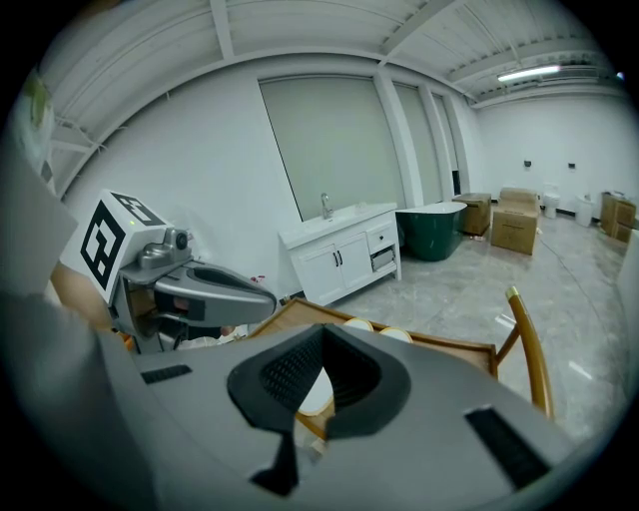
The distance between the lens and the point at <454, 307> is 92.6 centimeters.
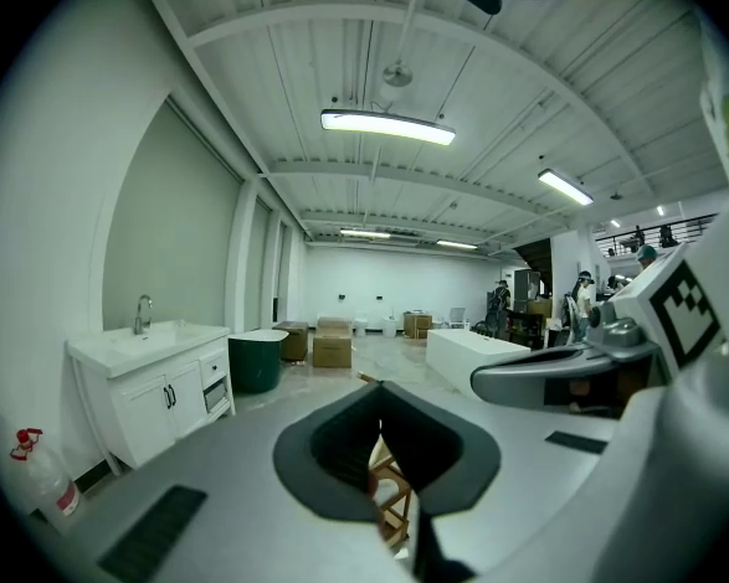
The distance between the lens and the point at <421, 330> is 439.1 centimeters.
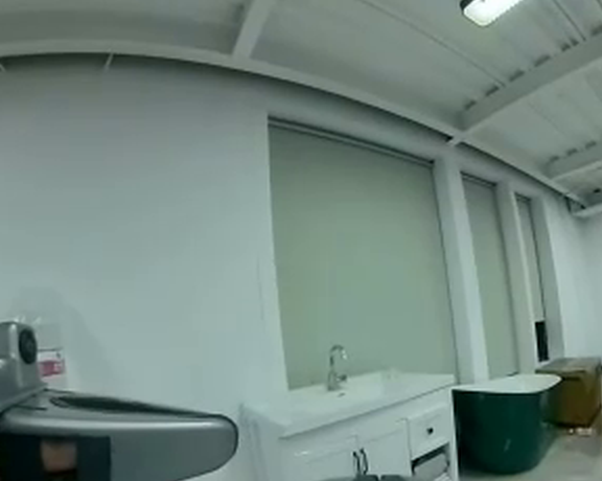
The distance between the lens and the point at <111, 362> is 130.0 centimeters.
